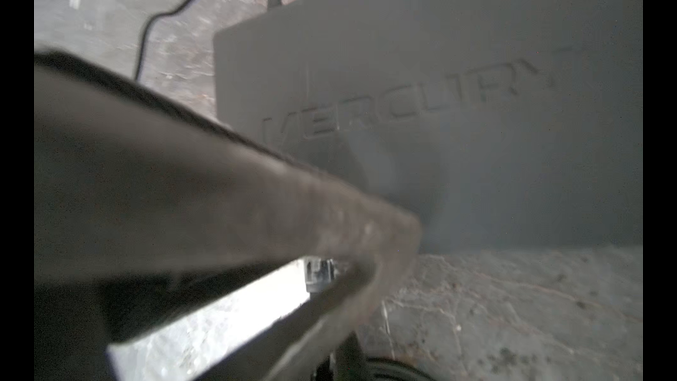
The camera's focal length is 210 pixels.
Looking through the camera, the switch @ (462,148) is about 0.077 m away.
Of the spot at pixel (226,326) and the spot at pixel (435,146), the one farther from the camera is the spot at pixel (226,326).
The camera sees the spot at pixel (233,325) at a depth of 0.118 m.
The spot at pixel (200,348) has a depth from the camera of 0.124 m.
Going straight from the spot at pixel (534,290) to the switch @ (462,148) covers 0.060 m.
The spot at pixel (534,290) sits 0.083 m from the camera.
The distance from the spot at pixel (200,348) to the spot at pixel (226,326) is 0.023 m.
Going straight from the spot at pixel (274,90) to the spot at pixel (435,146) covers 0.072 m.
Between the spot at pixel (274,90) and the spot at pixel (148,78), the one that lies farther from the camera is the spot at pixel (148,78).
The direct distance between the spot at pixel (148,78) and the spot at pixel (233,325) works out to 0.163 m.
